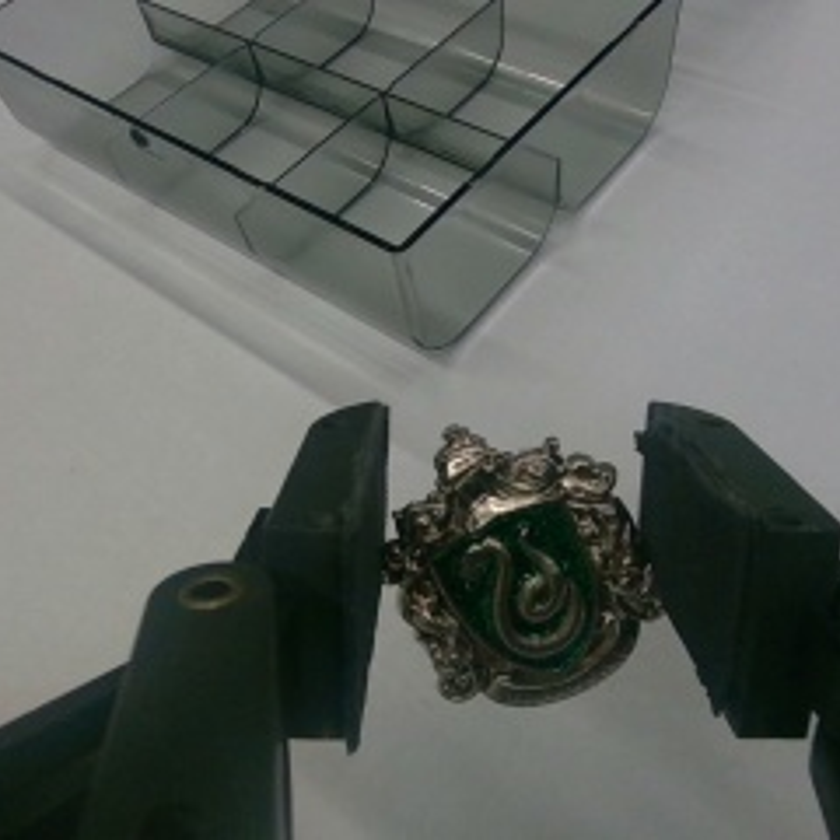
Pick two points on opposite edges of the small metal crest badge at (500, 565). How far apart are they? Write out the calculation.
Real size ≈ 3.1 cm
Edges: (402, 601), (632, 518)
Size in pixels = √((632 - 402)² + (601 - 518)²) = 245 px
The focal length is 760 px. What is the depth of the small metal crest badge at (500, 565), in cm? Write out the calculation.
Depth = focal length · real size / size in pixels = 760 · 3.1 / 245 = 9.6 cm
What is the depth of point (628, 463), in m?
0.176
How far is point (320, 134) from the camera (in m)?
0.242
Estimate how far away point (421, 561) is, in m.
0.094
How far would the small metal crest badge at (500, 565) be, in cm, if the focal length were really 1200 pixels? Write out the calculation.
Depth = focal length · real size / size in pixels = 1200 · 3.1 / 245 = 15.2 cm
